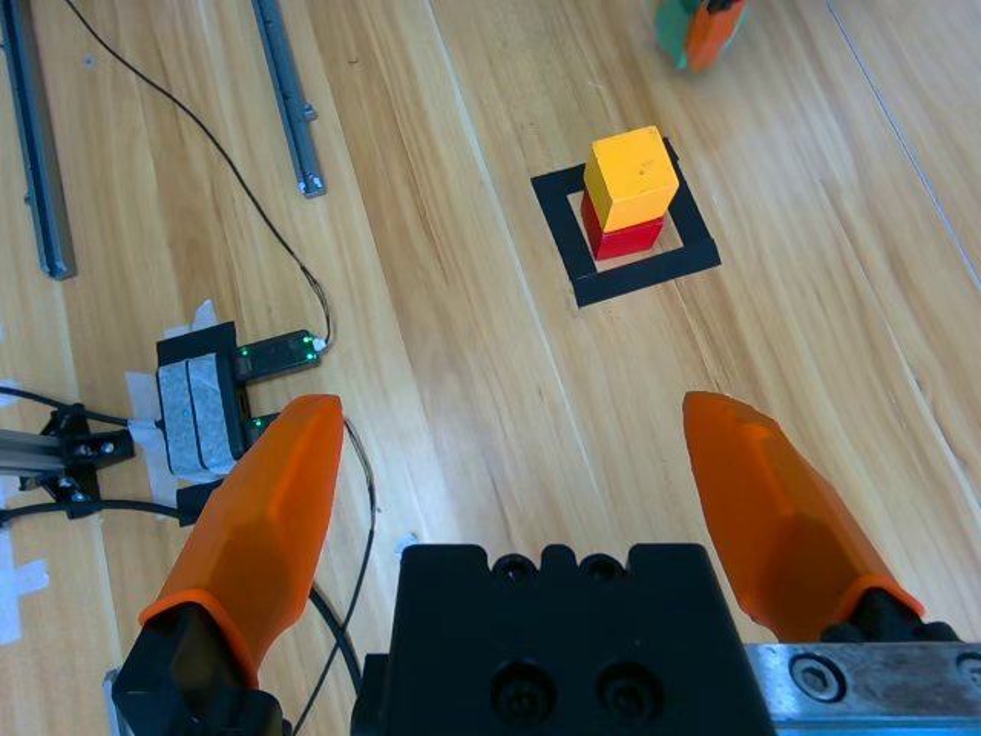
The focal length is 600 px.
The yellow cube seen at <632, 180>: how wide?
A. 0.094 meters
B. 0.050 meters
B

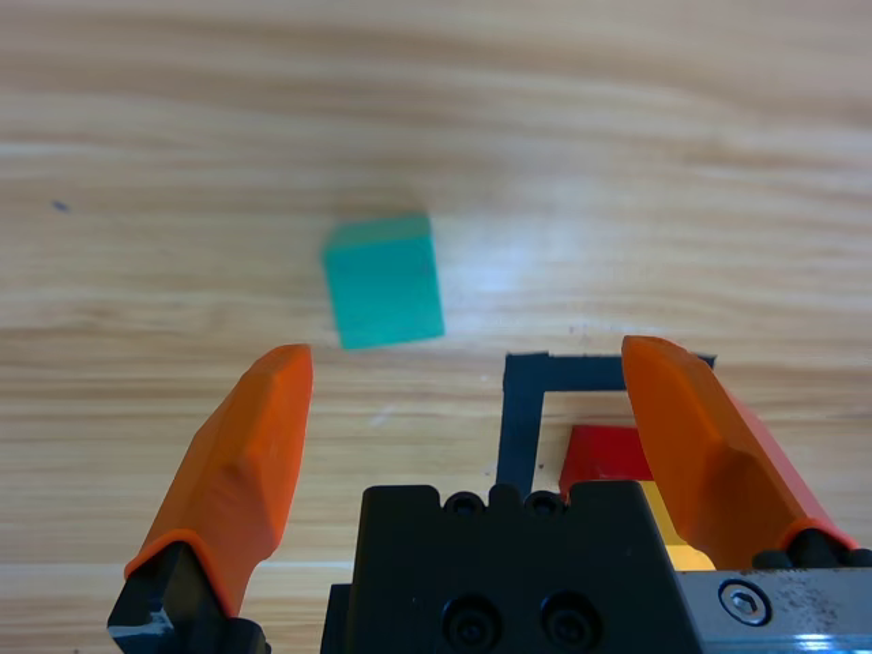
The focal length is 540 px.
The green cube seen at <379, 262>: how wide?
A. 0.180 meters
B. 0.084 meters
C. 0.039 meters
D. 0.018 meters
C

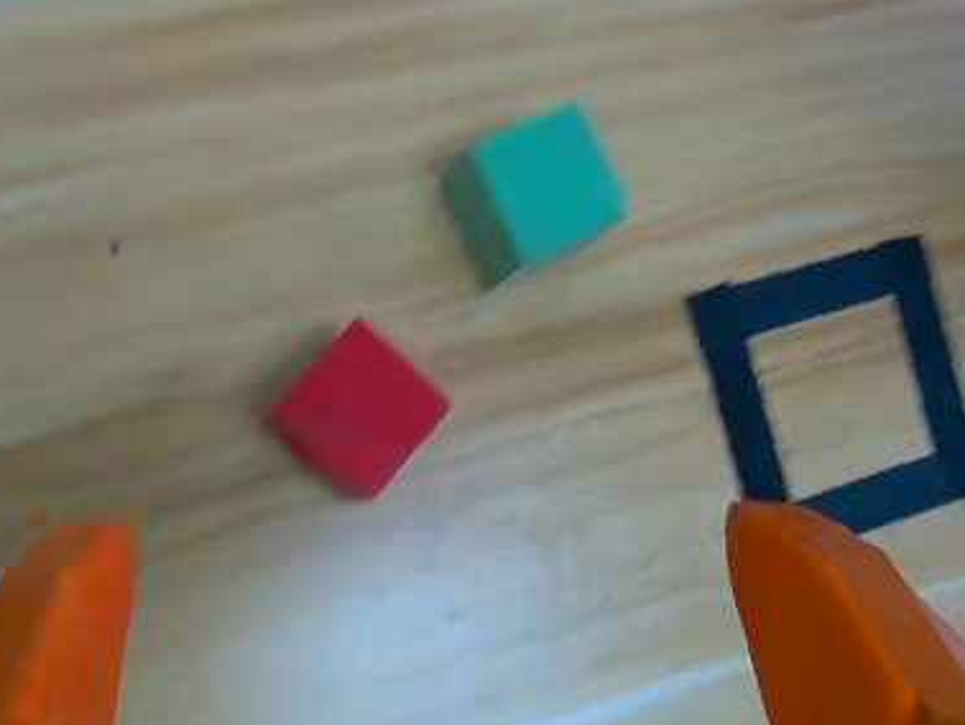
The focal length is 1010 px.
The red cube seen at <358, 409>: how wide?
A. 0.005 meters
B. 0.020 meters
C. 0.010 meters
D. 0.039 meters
D

